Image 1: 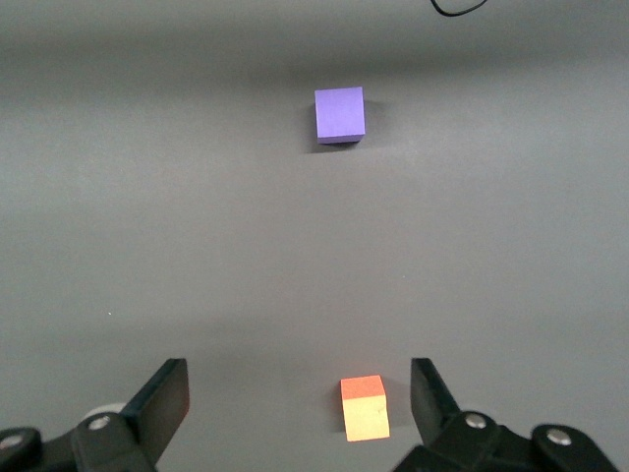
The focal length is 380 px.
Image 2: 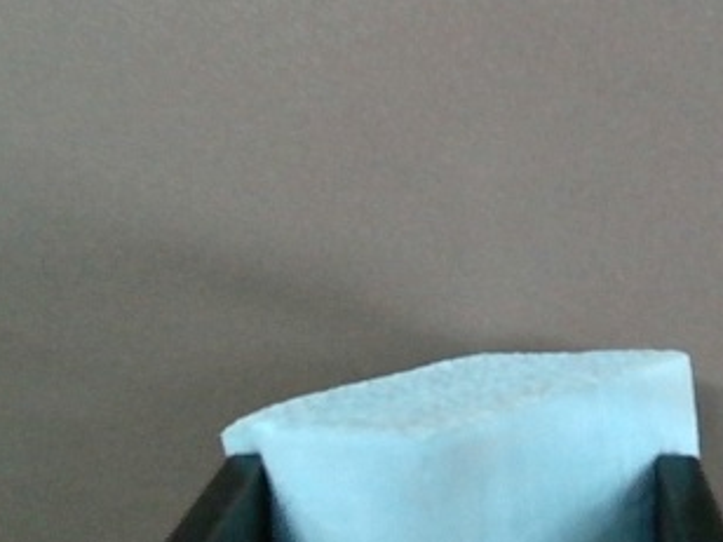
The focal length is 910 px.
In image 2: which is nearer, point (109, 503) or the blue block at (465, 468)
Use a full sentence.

Of point (109, 503) and the blue block at (465, 468), the one in front from the camera's view is the blue block at (465, 468).

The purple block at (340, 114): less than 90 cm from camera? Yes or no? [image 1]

Yes

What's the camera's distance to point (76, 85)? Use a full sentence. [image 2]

Point (76, 85) lies at roughly 20.9 cm from the camera.

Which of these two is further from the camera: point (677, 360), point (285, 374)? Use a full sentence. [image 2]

Checking point (677, 360) against point (285, 374), the farther from the camera turns out to be point (285, 374).

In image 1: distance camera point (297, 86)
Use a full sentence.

By my estimate, point (297, 86) is 54.2 cm from the camera.

